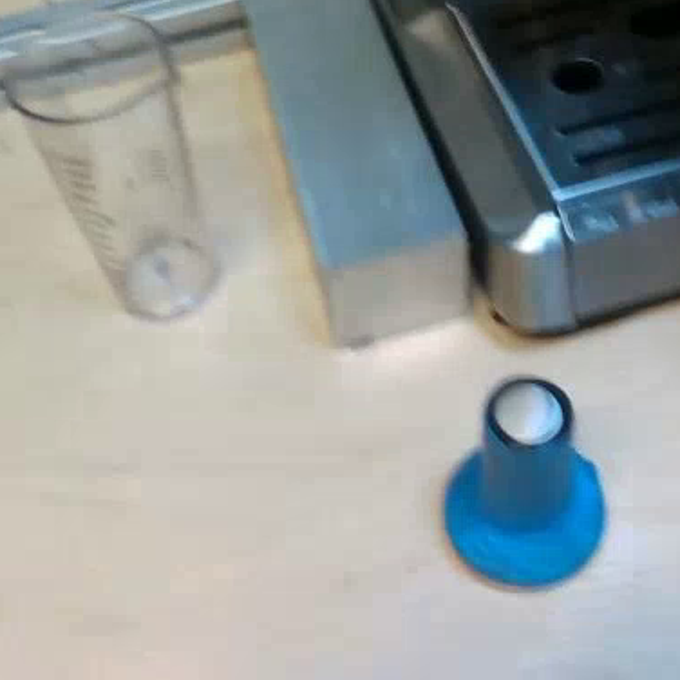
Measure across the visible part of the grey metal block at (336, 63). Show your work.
Actual span ~ 5.0 cm
Opposite edges: (266, 82), (390, 49)
Span in pixels = sqrt((390 - 266)**2 + (82 - 49)**2) = 128 px
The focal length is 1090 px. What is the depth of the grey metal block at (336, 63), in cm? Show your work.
Depth = focal length * actual span / span in pixels = 1090 * 5.0 / 128 = 42.6 cm
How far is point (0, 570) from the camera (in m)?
0.36
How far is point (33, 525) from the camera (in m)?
0.37
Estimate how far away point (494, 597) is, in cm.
33.8
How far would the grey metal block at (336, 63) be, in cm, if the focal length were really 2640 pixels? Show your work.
Depth = focal length * actual span / span in pixels = 2640 * 5.0 / 128 = 103.1 cm
